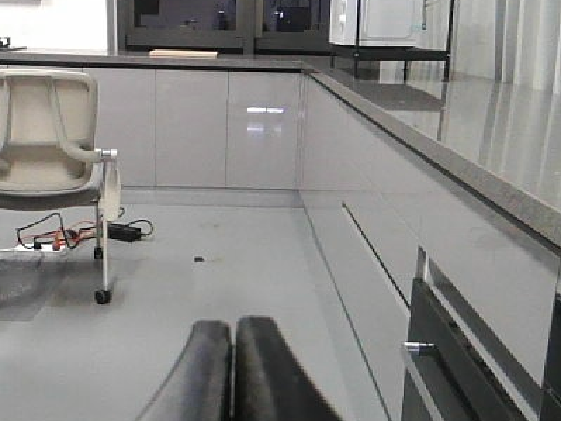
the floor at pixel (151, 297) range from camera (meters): 2.66
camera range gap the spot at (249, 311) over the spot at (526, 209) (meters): 1.65
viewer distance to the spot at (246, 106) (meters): 3.96
